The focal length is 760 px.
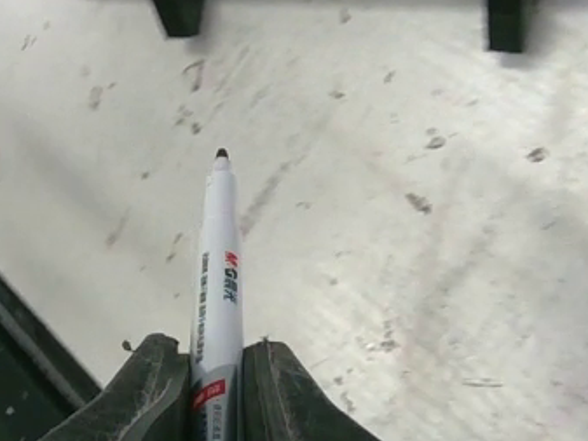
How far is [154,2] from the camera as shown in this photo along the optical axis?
0.326 metres

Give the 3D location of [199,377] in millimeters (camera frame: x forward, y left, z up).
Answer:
(127, 16, -27)

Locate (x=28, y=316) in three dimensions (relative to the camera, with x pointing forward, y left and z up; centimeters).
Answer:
(38.2, 13.8, -5.0)

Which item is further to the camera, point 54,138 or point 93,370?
point 54,138

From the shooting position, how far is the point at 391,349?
11.42 inches

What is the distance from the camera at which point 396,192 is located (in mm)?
296

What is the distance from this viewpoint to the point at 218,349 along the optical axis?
0.442 feet

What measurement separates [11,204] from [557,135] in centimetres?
27.1

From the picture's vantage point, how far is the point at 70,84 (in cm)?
38.1

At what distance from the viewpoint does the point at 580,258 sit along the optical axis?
26.4 centimetres

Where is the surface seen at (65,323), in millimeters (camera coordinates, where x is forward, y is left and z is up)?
(367, 114, -51)

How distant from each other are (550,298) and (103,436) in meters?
0.210

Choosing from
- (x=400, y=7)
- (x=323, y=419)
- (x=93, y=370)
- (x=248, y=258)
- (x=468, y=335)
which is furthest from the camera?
(x=93, y=370)

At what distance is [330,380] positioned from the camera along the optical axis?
30.0 cm

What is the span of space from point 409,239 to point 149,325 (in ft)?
0.421

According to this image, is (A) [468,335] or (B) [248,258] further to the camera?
(B) [248,258]

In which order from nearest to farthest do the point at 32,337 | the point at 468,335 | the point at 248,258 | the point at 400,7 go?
1. the point at 468,335
2. the point at 400,7
3. the point at 248,258
4. the point at 32,337

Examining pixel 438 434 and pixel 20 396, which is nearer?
pixel 438 434

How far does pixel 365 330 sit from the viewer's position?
0.296 metres

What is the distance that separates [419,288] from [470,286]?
1.9cm

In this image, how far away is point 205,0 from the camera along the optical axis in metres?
0.342

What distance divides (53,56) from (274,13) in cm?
13.1

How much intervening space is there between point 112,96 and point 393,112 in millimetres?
144
